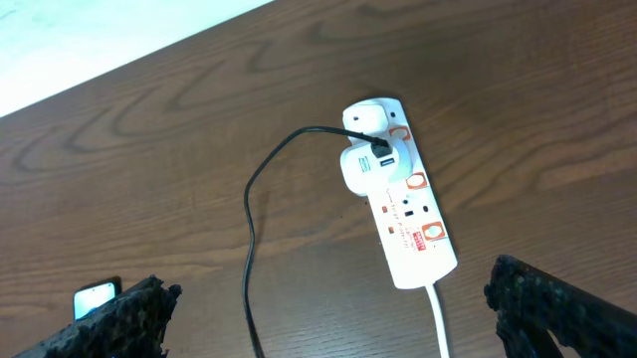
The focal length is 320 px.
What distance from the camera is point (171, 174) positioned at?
1.488 ft

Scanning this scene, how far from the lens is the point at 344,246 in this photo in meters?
0.369

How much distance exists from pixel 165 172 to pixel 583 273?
1.649 feet

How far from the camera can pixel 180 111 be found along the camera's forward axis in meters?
0.473

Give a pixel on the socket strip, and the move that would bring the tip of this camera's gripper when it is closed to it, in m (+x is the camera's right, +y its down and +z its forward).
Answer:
(407, 203), offset (0.096, -0.008, 0.241)

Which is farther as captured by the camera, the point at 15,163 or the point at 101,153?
the point at 15,163

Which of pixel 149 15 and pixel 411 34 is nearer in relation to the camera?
pixel 411 34

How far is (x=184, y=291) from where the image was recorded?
410mm

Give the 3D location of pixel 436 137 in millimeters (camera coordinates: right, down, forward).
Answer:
(138, -45, 369)

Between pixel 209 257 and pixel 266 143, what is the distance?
0.162 m

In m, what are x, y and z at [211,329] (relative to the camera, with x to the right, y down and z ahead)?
(-0.126, 0.186, 0.390)

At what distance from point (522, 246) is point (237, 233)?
1.045 ft

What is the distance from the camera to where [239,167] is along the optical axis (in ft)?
1.400

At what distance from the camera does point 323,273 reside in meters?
0.369

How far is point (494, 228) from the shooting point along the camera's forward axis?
333 millimetres

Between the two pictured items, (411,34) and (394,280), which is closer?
(394,280)

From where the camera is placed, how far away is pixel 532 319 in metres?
0.076

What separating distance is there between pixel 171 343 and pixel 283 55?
40.3 cm
